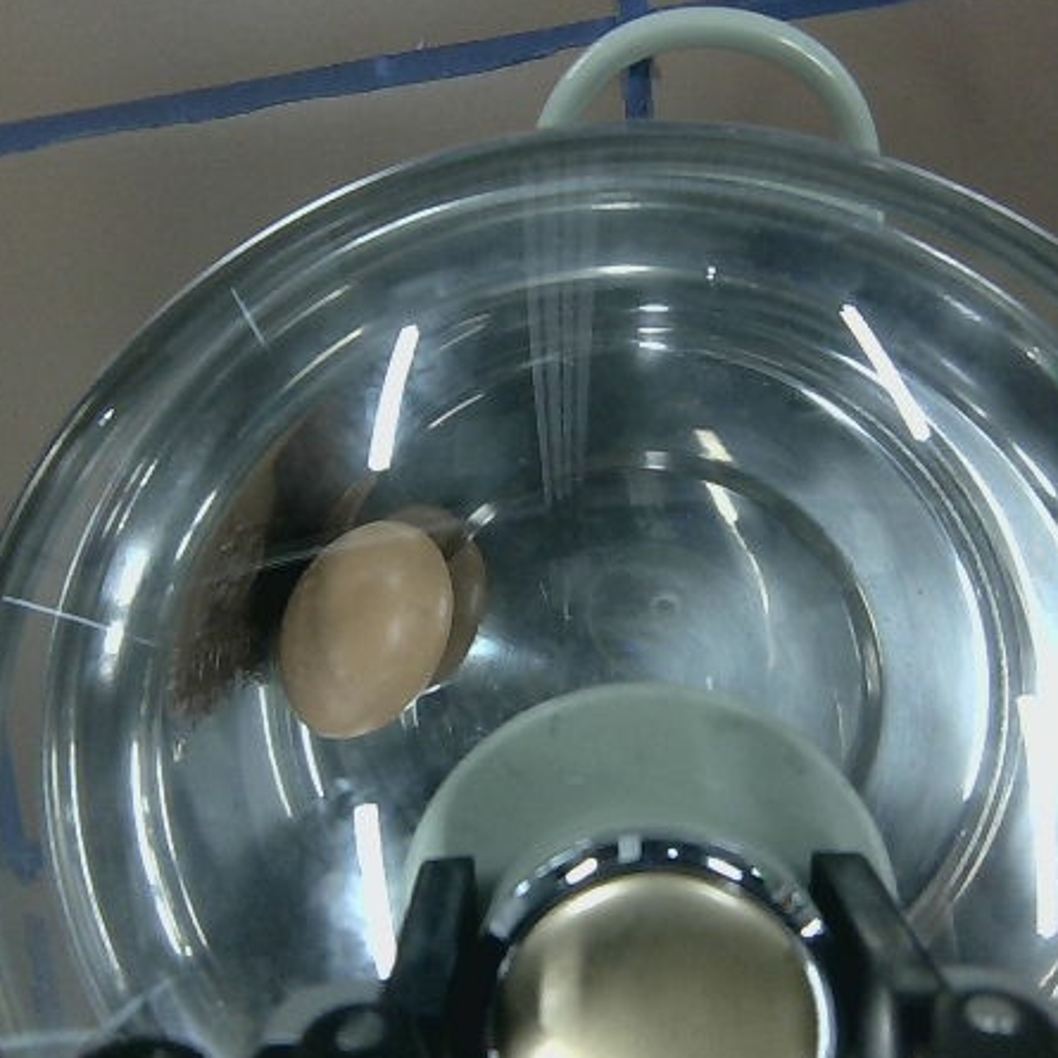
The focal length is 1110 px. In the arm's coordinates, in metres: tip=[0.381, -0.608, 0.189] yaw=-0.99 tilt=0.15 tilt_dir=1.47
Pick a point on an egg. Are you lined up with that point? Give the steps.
Egg: at (367, 624)
Where the gripper would land: (640, 916)
Error right in the image ≈ -0.073 m
Error up in the image ≈ 0.030 m
Image right, in the arm's axes = (cos(yaw), sin(yaw)) = (cos(-0.99), sin(-0.99)) = (0.549, -0.836)
Image up, in the arm's axes = (-sin(yaw), cos(yaw)) = (0.836, 0.549)
Move = error right * image right + error up * image up = -0.073 * (0.549, -0.836) + 0.030 * (0.836, 0.549) = (-0.015, 0.077) m
New position = tip + move = (0.381, -0.608) + (-0.015, 0.077) = (0.366, -0.531) m
Distance to move = sqrt((-0.015)^2 + 0.077^2) = 0.078 m
Lined up (within 0.02 m)? 0.078 >= 0.02, so no
